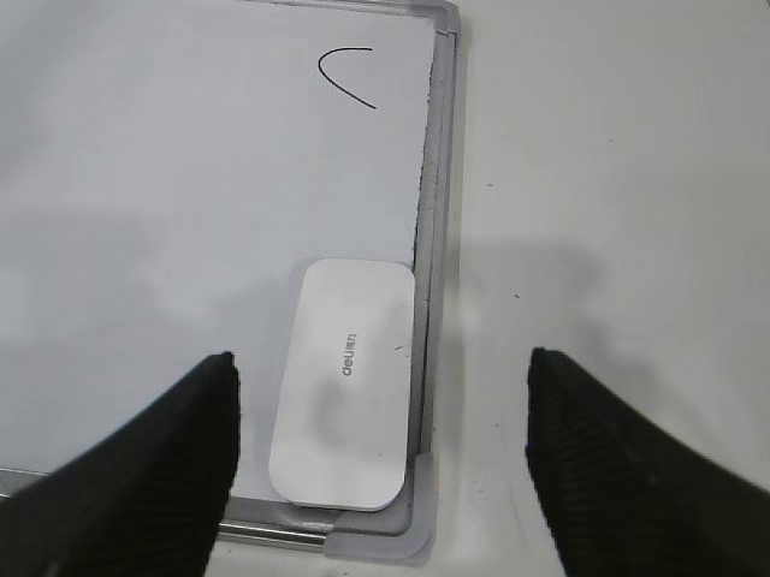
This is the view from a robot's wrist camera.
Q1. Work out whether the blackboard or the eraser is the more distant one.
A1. The blackboard sits farther back.

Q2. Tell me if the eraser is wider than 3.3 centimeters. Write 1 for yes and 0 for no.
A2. 1

